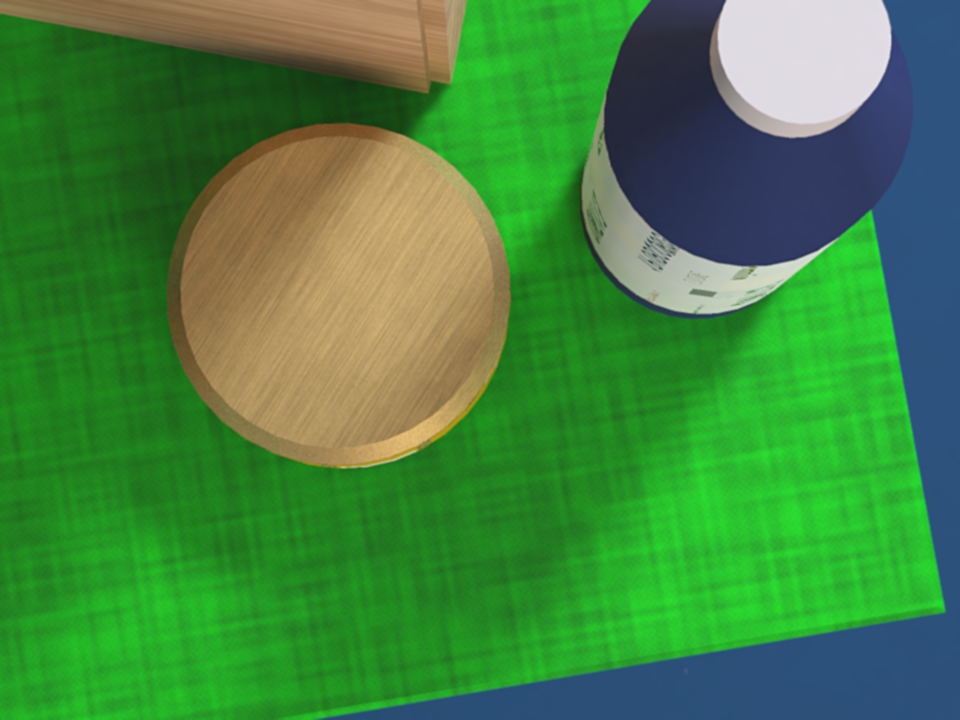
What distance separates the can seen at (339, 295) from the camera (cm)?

52.2

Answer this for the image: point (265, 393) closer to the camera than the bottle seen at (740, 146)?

Nope

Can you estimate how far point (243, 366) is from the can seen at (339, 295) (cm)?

2.9

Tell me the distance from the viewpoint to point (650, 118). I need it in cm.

41.2

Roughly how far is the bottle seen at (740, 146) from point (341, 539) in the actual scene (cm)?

19.9

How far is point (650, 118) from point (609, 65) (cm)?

15.3

